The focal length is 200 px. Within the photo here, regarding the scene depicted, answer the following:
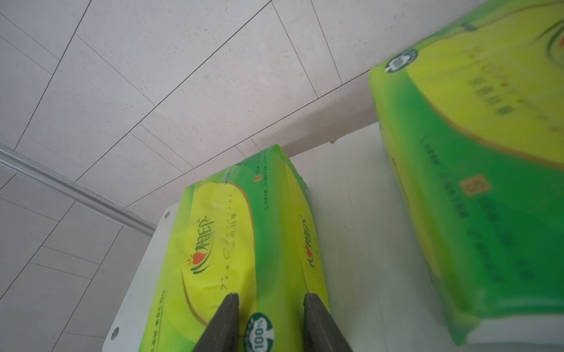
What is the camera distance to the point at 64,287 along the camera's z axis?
46.9 centimetres

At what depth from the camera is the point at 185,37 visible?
0.267 m

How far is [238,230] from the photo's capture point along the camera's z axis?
0.123 metres

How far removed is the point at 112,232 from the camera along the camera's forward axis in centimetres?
58.4

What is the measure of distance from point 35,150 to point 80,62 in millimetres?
310

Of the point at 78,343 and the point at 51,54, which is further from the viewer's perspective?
the point at 78,343

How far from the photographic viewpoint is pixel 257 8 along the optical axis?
24.5 centimetres

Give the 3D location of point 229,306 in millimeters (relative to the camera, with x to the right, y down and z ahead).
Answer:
(-21, 48, 77)

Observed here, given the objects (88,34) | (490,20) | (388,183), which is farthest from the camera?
(88,34)

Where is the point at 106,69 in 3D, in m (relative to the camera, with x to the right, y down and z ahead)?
(-0.266, -0.150, 0.299)

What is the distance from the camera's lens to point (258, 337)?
0.249 feet

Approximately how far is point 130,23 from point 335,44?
26.3 centimetres

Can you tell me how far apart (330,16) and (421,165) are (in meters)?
0.239

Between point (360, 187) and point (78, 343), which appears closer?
point (360, 187)

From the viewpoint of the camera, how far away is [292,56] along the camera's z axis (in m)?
0.281

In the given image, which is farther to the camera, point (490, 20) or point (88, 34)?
point (88, 34)

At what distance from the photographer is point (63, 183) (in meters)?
0.503

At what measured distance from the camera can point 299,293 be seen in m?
0.096

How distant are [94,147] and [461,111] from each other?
1.895ft

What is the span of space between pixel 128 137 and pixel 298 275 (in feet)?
1.451

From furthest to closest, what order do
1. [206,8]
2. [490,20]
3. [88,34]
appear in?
[88,34]
[206,8]
[490,20]

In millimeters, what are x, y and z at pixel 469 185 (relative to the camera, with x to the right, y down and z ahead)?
(60, 3, 69)

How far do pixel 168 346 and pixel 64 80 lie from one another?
1.395 ft
